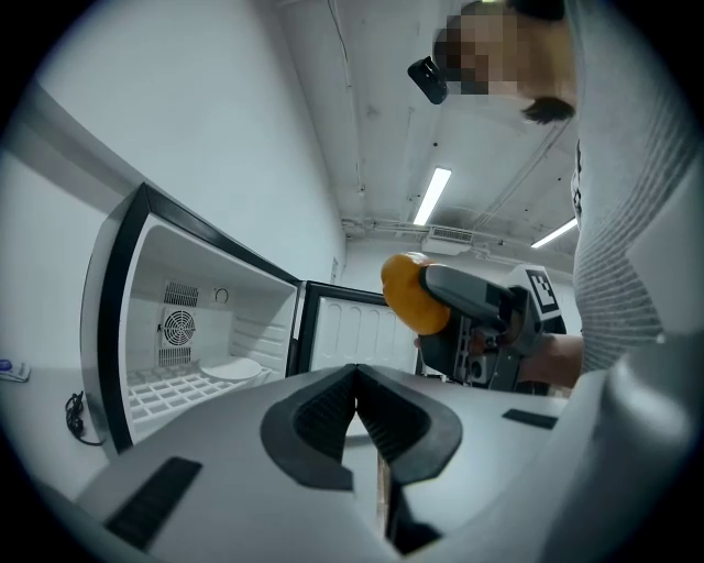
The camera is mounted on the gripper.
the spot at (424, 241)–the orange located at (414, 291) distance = 355 centimeters
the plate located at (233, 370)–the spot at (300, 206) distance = 165 centimeters
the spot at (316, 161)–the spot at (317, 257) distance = 126 centimeters
